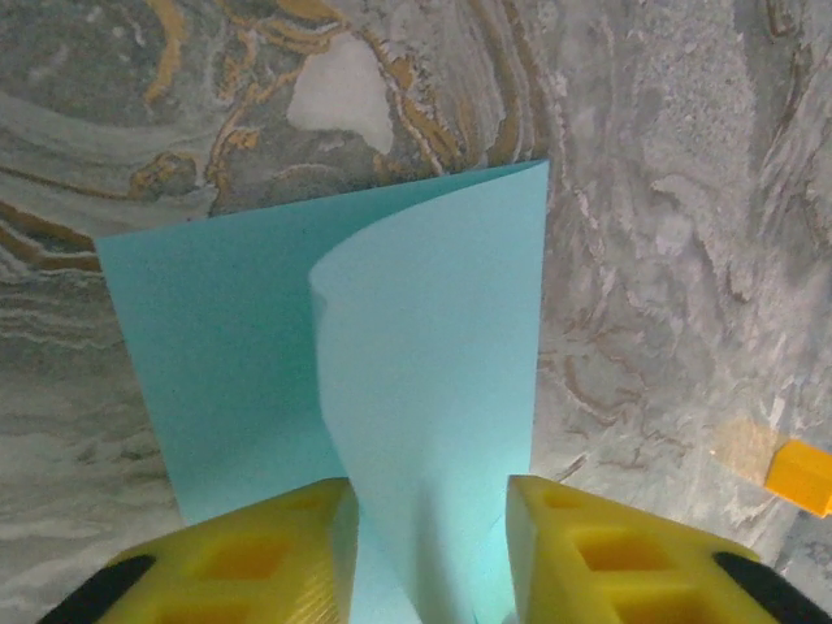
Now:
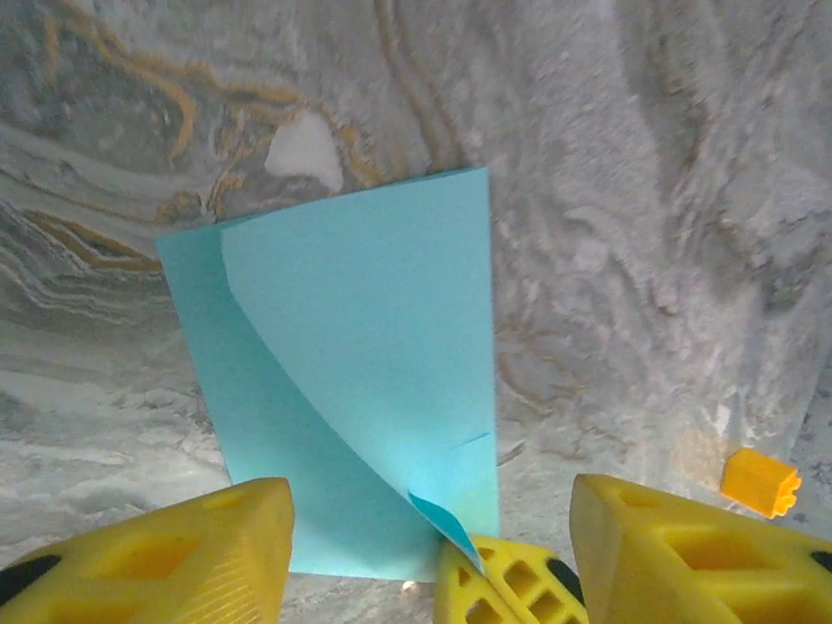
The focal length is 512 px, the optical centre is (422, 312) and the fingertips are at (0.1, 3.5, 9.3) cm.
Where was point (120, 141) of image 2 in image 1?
[65, 70]
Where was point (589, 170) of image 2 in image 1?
[682, 130]
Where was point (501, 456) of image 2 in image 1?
[559, 474]
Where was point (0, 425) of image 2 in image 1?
out of view
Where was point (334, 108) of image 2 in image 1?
[385, 33]
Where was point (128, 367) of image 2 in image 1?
[96, 407]
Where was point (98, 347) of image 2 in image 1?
[49, 384]
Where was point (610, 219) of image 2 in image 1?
[697, 190]
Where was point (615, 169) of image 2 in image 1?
[709, 129]
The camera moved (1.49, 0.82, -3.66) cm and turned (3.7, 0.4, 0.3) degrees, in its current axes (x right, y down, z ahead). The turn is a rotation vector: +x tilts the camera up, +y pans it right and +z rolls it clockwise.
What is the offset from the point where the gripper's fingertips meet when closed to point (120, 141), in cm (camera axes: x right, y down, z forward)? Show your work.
Match in image 1: (65, 70)
Lens distortion: small
Without the rotation = (65, 70) rotated by (-3.7, -0.4, -0.3) degrees = (68, 110)
Parallax in x = 68 - 120 = -52 px
Pixels from centre = 68 - 422 = -354 px
Depth = (focal length × move right - pixels from centre × move ahead) / parallax = (512 × 1.49 - (-354) × (-3.66)) / (-52) = (762.88 - 1295.64) / (-52) = -532.76 / (-52) = 10.2 cm
Right of the camera = (x - centre x) × depth / focal length = (120 - 422) × 10.2 / 512 = -6.0 cm
Down from the camera = (y - centre y) × depth / focal length = (141 - 312) × 10.2 / 512 = -3.4 cm
Offset = (right, down, depth) - fingertips = (-6.0, -3.4, 10.2) - (0.1, 3.5, 9.3) = (-6.1, -6.9, 0.9) cm
Is that point where the fingertips would close? no
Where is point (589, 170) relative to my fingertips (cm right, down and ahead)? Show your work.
Match in image 1: (682, 130)
Lens distortion: small
Without the rotation = (682, 130) rotated by (-3.7, -0.4, -0.3) degrees = (671, 166)
Parallax in x = 671 - 589 = 82 px
Pixels from centre = 671 - 422 = 249 px
Depth = (focal length × move right - pixels from centre × move ahead) / parallax = (512 × 1.49 - 249 × (-3.66)) / 82 = (762.88 - (-911.34)) / 82 = 1674.22 / 82 = 20.4 cm
Right of the camera = (x - centre x) × depth / focal length = (589 - 422) × 20.4 / 512 = 6.7 cm
Down from the camera = (y - centre y) × depth / focal length = (170 - 312) × 20.4 / 512 = -5.7 cm
Offset = (right, down, depth) - fingertips = (6.7, -5.7, 20.4) - (0.1, 3.5, 9.3) = (6.6, -9.2, 11.1) cm
Is that point where the fingertips would close? no
